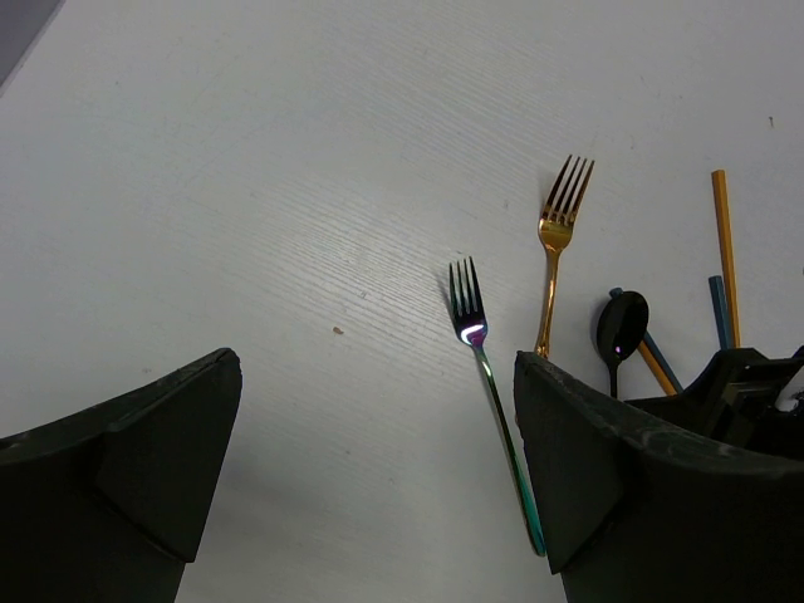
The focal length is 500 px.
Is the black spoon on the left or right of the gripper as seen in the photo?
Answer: right
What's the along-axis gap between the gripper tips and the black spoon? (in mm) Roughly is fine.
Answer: 132 mm
